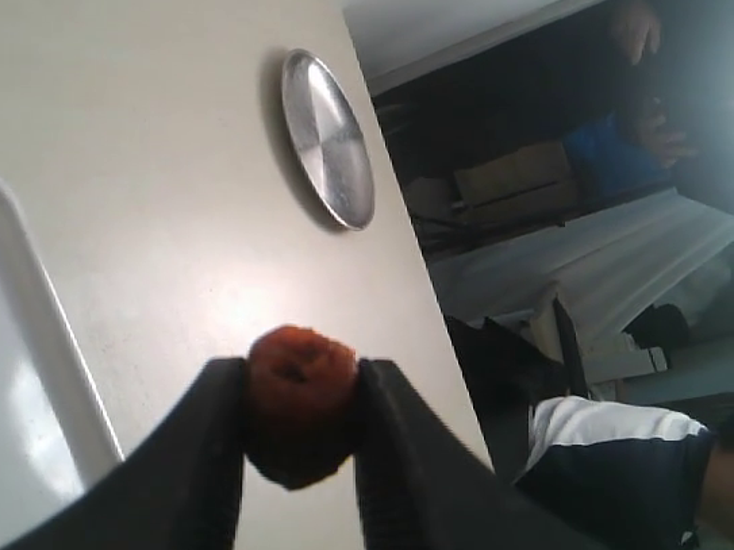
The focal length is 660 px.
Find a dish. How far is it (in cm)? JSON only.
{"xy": [330, 139], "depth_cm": 72.0}
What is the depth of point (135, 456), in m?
0.08
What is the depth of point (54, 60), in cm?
38.8
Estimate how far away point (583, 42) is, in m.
1.30
